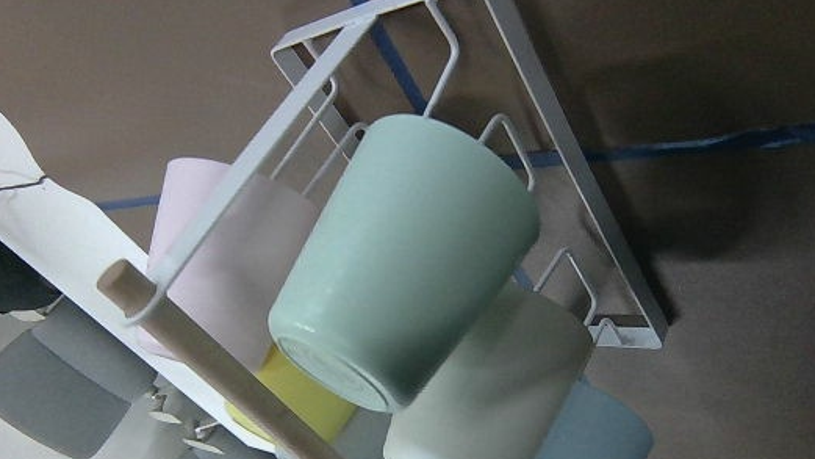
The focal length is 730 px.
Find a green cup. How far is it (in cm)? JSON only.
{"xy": [427, 224], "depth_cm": 23.3}
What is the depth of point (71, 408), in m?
2.317
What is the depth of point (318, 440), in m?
0.303
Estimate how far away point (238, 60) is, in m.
0.396
